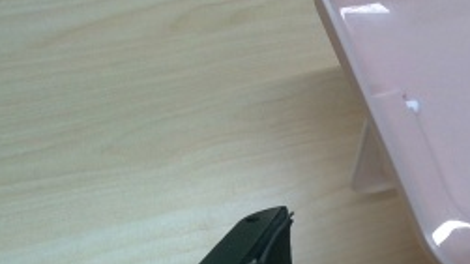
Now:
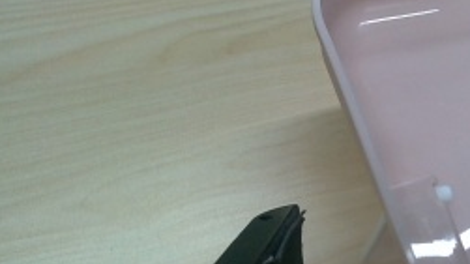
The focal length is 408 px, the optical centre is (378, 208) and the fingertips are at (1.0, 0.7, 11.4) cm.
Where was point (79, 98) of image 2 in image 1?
[104, 59]
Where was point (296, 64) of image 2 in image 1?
[291, 33]
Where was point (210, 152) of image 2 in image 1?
[218, 105]
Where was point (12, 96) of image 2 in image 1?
[47, 57]
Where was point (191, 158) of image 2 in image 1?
[202, 110]
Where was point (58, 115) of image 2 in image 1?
[87, 73]
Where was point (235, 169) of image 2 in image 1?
[239, 120]
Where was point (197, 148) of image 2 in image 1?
[207, 102]
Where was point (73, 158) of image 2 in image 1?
[101, 109]
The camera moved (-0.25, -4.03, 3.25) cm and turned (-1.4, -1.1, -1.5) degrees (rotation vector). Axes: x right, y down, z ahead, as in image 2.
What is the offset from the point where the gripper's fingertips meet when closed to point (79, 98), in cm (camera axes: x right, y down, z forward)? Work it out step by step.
Same point in image 1: (104, 59)
Lens distortion: small
With the camera's turn undone = (104, 59) rotated by (1.4, 1.1, 1.5) degrees = (117, 43)
Disparity in y = 43 - 98 = -55 px
Pixels from centre = 43 - 208 = -165 px
Depth = (focal length · move down - pixels from centre · move ahead) / disparity = (408 · (-4.03) - (-165) · 3.25) / (-55) = (-1644.24 - (-536.25)) / (-55) = -1107.99 / (-55) = 20.1 cm
Right of the camera ≈ -14.9 cm
Down from the camera ≈ -5.5 cm
From the fingertips = (right, down, depth) - fingertips = (-14.9, -5.5, 20.1) - (1.0, 0.7, 11.4) = (-15.9, -6.2, 8.7) cm
Would closing now pinch that exact spot? no
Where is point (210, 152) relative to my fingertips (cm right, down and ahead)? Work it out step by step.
Same point in image 1: (218, 105)
Lens distortion: small
With the camera's turn undone = (218, 105) rotated by (1.4, 1.1, 1.5) degrees = (229, 91)
Disparity in y = 91 - 152 = -61 px
Pixels from centre = 91 - 208 = -117 px
Depth = (focal length · move down - pixels from centre · move ahead) / disparity = (408 · (-4.03) - (-117) · 3.25) / (-61) = (-1644.24 - (-380.25)) / (-61) = -1263.99 / (-61) = 20.7 cm
Right of the camera = (x - centre x) · depth / focal length = (210 - 378) · 20.7 / 408 = -8.5 cm
Down from the camera = (y - centre y) · depth / focal length = (152 - 208) · 20.7 / 408 = -2.8 cm
From the fingertips = (right, down, depth) - fingertips = (-8.5, -2.8, 20.7) - (1.0, 0.7, 11.4) = (-9.5, -3.5, 9.3) cm
Would closing now pinch that exact spot? no
